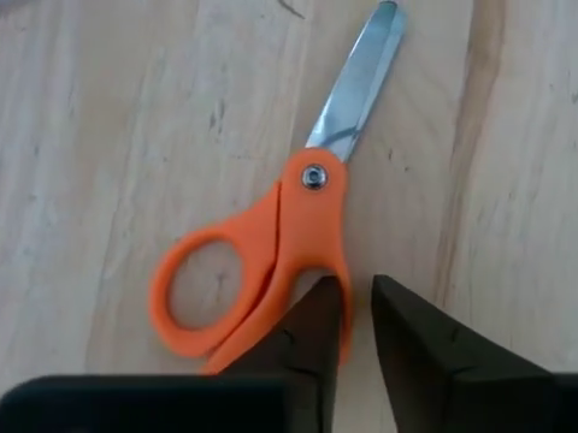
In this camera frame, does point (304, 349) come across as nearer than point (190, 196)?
Yes

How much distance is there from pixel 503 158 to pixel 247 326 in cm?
8.3

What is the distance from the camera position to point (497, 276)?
4.05 inches

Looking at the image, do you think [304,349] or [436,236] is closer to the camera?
[304,349]

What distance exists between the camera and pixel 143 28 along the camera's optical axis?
0.11 m

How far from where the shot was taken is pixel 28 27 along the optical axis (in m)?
0.12

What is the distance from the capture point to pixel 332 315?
80mm

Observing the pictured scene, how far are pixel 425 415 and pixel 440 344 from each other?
13 mm

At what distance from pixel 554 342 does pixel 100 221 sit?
130 millimetres

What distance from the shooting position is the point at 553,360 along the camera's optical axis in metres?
0.10

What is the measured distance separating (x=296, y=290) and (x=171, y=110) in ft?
0.20

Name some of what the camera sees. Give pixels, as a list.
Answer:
- handle [344,315]

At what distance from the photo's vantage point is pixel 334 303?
87 millimetres

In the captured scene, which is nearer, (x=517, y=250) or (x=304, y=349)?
(x=304, y=349)

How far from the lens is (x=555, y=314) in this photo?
10.1 centimetres

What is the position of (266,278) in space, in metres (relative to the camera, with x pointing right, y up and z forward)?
(-0.006, -0.016, 0.104)

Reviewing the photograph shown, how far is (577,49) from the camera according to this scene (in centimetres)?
10.3

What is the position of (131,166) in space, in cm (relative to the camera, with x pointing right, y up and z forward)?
(-4.4, 1.4, 11.2)
